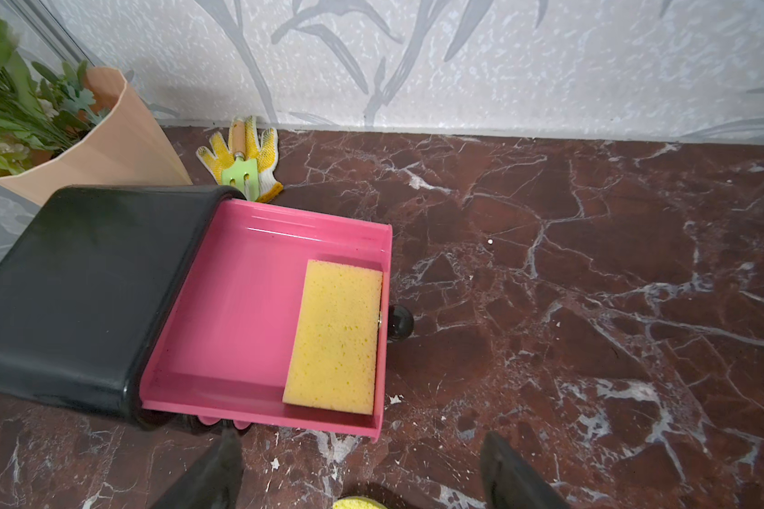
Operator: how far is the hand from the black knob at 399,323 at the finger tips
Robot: Around 17.2 centimetres to the black knob at 399,323.
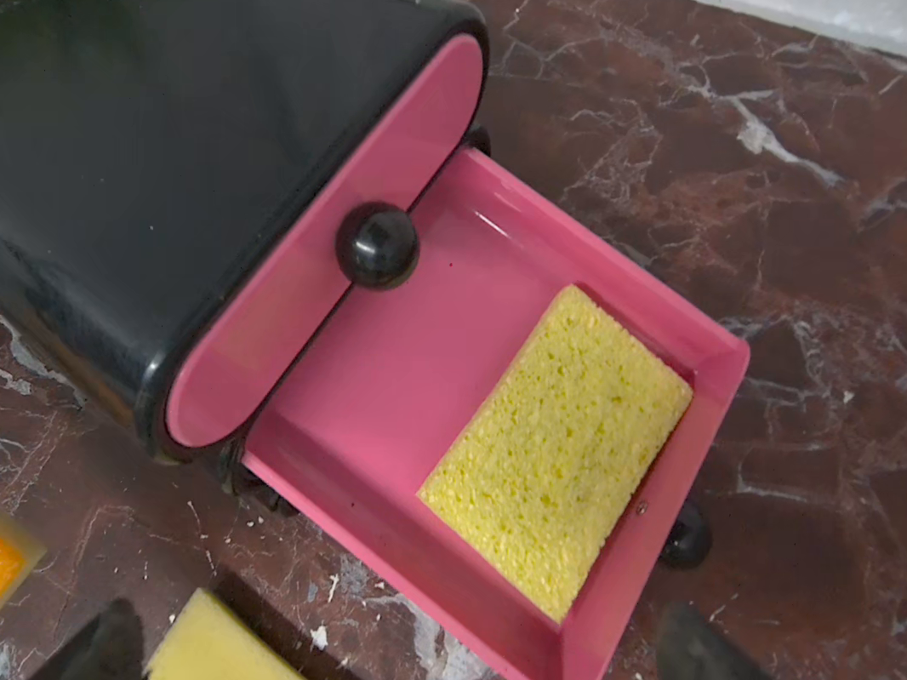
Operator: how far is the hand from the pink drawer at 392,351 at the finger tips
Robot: Around 18.6 centimetres to the pink drawer at 392,351.
